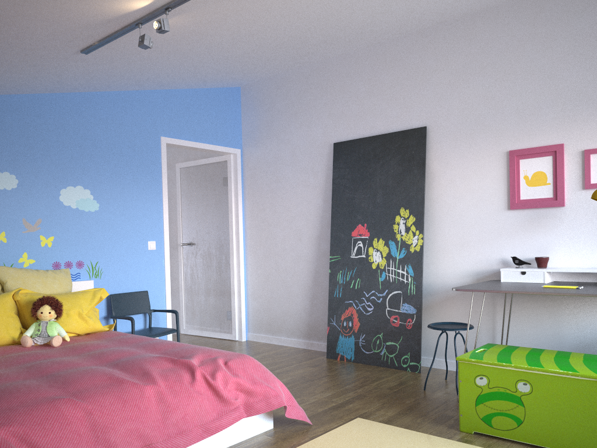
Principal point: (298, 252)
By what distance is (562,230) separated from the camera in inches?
144

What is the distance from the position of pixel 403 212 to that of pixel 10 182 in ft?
10.2

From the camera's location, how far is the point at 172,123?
505 centimetres

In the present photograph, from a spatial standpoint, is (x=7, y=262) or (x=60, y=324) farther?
(x=7, y=262)

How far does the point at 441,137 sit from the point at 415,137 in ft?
0.70

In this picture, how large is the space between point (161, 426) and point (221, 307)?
3516mm

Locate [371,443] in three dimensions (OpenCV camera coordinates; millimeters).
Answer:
(385, 1009, 2735)

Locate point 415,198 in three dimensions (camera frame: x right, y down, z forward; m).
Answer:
(0.97, -0.45, 4.29)

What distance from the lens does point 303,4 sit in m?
2.94

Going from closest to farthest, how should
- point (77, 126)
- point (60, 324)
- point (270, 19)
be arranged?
point (270, 19) < point (60, 324) < point (77, 126)

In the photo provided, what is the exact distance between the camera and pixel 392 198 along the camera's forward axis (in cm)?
443

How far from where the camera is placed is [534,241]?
3.78 m

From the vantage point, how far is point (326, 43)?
13.7ft

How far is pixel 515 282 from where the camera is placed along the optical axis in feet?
12.0

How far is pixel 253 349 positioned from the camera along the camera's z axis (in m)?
5.29

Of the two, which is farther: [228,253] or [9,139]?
[228,253]

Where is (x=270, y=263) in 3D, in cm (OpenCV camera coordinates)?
(-30, 12, 553)

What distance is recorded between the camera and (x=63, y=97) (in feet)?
13.9

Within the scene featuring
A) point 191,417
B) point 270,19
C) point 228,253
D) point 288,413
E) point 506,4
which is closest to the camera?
point 191,417

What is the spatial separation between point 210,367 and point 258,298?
2916 mm

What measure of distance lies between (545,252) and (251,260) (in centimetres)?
305

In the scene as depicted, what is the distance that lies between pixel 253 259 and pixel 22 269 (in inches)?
96.9

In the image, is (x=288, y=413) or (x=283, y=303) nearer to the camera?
(x=288, y=413)
